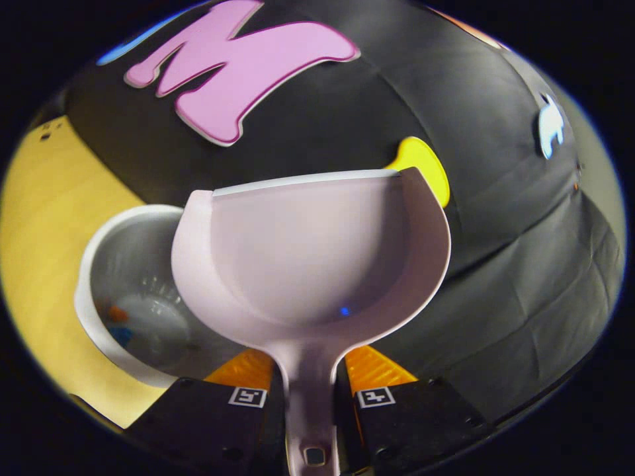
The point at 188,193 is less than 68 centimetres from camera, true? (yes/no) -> yes
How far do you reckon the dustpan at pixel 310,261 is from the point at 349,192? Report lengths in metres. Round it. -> 0.07 metres
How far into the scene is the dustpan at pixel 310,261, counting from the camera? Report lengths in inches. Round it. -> 6 inches
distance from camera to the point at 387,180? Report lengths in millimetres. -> 167 millimetres
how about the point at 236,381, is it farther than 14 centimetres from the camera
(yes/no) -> no
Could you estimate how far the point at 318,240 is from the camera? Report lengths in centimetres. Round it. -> 16 centimetres
